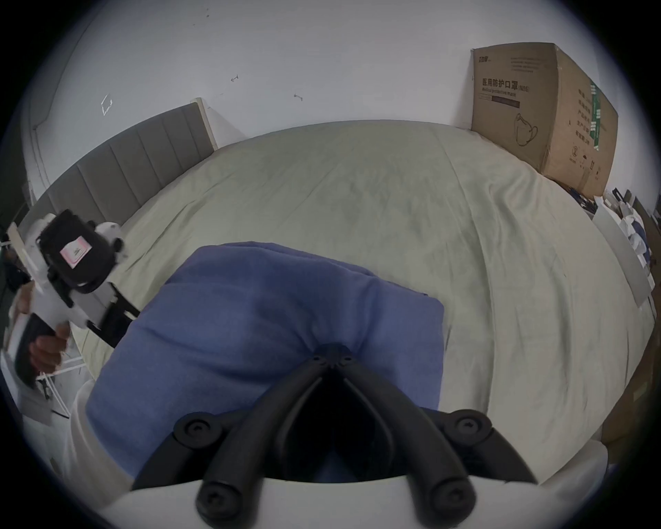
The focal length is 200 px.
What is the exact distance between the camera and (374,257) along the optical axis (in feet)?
0.566

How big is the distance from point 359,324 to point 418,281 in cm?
6.7

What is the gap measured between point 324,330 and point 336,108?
1072mm

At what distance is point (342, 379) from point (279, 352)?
54mm

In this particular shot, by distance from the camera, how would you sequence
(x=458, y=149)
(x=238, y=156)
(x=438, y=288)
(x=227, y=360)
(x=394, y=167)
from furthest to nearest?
(x=238, y=156)
(x=458, y=149)
(x=394, y=167)
(x=438, y=288)
(x=227, y=360)

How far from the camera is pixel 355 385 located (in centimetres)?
6.7

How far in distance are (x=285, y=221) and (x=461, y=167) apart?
1.163 ft

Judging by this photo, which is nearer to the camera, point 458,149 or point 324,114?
point 458,149

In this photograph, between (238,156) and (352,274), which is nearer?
(352,274)

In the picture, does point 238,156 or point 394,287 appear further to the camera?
point 238,156

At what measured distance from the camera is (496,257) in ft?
0.495

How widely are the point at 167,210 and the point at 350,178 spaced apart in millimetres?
436

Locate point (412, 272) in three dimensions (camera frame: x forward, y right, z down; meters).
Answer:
(0.155, 0.069, 0.006)

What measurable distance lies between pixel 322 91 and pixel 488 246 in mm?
1038

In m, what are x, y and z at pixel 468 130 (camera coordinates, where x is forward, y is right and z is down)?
(0.696, 0.727, -0.709)

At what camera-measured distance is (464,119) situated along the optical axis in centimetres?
69.1

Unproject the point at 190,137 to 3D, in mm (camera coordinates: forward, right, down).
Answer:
(729, -756, -689)

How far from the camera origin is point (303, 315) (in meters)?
0.124

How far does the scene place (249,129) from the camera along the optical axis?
0.899 metres

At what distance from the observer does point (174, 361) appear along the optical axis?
101 millimetres

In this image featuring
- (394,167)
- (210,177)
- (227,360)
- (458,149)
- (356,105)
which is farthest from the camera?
(356,105)

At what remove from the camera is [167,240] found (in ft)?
0.845

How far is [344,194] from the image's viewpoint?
0.255 m
